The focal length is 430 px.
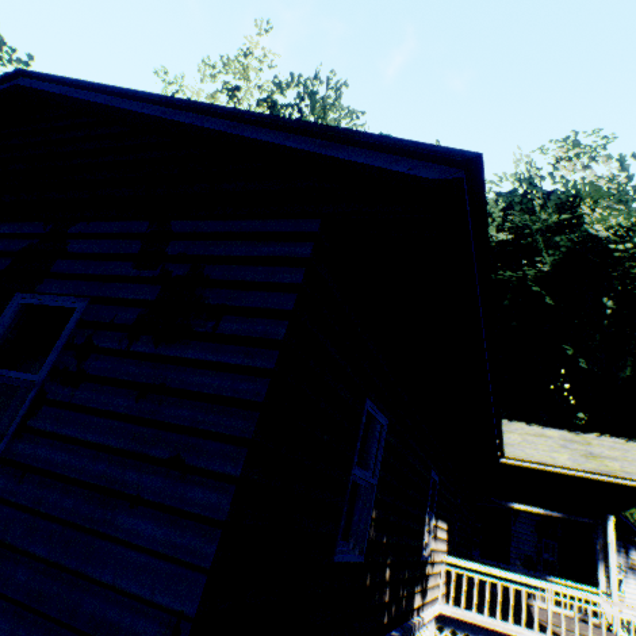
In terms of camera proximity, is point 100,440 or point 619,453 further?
point 619,453

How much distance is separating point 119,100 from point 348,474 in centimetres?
474

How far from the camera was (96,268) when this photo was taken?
4363 millimetres

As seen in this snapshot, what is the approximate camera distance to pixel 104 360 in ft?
12.3

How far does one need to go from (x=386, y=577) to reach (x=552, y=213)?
1657 centimetres

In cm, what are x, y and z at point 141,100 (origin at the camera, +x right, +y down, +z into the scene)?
(-186, -233, 455)

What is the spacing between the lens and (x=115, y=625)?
9.02ft

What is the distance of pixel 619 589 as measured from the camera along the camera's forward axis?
83.9ft

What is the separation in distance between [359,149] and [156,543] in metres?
2.89

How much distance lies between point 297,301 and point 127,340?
1494 mm

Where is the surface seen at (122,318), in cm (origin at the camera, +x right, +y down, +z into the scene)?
(-166, -3, 391)

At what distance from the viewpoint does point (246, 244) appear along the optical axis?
149 inches

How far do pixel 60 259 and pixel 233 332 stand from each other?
247 cm

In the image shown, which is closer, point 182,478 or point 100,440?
point 182,478

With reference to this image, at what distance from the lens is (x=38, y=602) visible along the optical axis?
9.83 feet

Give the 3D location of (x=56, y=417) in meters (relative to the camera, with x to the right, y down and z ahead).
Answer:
(-2.01, 0.74, 3.65)

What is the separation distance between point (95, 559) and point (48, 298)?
2.51m

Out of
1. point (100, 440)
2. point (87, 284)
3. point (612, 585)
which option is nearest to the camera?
point (100, 440)

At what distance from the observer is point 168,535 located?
9.41 feet

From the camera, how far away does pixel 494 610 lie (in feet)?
41.8

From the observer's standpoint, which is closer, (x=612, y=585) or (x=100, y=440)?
(x=100, y=440)

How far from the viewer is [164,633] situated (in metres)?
2.63

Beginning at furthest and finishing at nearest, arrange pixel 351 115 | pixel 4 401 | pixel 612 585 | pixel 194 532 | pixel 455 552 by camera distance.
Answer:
pixel 351 115 → pixel 612 585 → pixel 455 552 → pixel 4 401 → pixel 194 532
